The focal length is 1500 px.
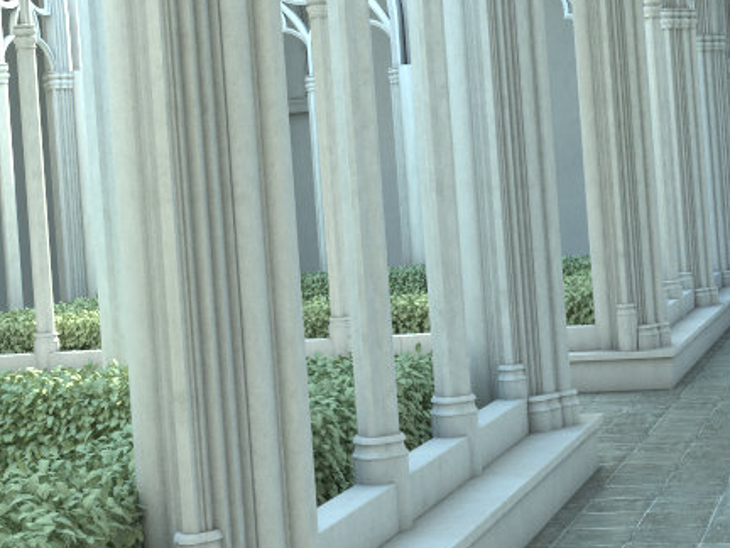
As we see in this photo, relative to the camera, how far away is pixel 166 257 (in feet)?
17.0

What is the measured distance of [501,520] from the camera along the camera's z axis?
7615mm

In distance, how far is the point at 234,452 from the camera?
5.28 metres

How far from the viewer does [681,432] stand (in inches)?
445

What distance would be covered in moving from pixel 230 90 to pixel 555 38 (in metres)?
22.4

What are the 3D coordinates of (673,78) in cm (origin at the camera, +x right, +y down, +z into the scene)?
(380, -241, 1817)

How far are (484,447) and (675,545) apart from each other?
128cm

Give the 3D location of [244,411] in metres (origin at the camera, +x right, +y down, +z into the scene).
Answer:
(-0.42, 0.48, 5.32)

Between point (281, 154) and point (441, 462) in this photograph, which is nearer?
point (281, 154)

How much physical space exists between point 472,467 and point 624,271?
19.8ft

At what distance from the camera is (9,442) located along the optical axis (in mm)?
9877

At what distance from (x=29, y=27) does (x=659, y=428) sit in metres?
8.31

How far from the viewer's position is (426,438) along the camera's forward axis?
29.4 ft

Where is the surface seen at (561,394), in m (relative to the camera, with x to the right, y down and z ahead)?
(1.28, 0.79, 9.74)

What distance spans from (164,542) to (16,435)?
4.67m

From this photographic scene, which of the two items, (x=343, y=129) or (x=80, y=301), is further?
(x=80, y=301)

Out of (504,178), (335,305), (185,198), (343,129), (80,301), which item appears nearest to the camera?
(185,198)

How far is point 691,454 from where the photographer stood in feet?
33.9

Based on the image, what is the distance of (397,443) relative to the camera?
7048 mm

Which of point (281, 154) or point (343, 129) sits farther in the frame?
point (343, 129)

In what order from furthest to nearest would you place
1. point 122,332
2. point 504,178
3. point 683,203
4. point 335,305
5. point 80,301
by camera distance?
point 80,301
point 683,203
point 335,305
point 122,332
point 504,178

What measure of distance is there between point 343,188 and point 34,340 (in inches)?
390

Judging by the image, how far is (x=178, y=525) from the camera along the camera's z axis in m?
5.32
